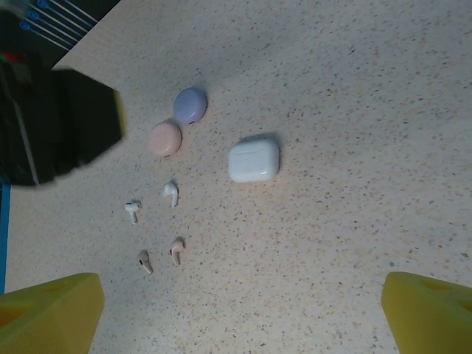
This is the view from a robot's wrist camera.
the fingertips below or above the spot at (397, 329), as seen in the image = above
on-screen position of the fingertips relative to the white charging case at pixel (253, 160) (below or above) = below
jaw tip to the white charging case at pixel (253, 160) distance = 219 mm
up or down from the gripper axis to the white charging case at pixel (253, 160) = down
